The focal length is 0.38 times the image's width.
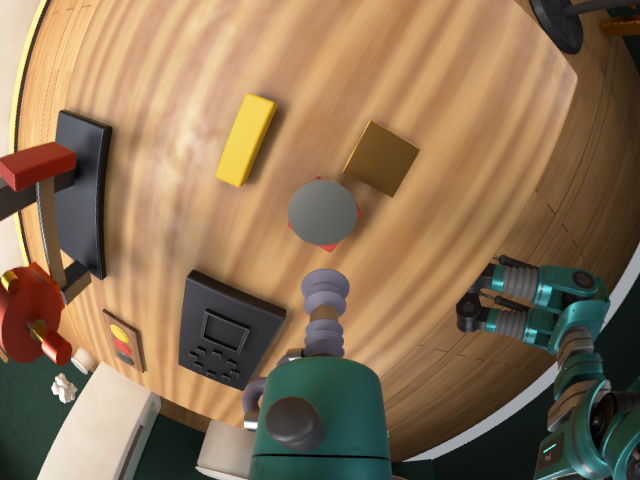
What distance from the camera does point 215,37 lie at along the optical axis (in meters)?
0.17

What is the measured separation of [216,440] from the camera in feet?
5.93

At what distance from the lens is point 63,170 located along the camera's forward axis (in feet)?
0.49

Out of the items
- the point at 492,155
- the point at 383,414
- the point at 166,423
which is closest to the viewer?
the point at 383,414

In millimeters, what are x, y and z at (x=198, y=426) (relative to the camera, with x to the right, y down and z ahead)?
(-1687, 2590, 2379)

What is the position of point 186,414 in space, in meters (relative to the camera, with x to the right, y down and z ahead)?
(-1.693, 2.213, 2.198)

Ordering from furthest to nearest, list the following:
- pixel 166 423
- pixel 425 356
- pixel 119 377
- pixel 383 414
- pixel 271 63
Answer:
pixel 166 423 > pixel 119 377 > pixel 425 356 > pixel 271 63 > pixel 383 414

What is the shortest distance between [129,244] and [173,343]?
0.684ft

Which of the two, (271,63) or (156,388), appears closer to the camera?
(271,63)

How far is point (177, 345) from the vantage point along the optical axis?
373 millimetres

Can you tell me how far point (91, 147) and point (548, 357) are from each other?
3631mm

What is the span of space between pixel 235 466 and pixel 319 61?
295.7 cm

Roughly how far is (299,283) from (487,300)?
1.48m

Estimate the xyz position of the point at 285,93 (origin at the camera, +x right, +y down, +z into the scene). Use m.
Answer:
(-0.033, -0.141, 0.204)

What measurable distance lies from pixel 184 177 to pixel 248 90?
0.392 feet

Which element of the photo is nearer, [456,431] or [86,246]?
[86,246]

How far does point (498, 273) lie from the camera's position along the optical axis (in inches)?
22.68

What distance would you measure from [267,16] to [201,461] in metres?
3.14

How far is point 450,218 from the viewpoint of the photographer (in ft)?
0.84

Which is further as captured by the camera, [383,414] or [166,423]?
[166,423]

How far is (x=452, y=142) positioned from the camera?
0.716 feet

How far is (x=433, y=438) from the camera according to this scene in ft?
8.10

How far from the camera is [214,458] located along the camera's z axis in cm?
160.0
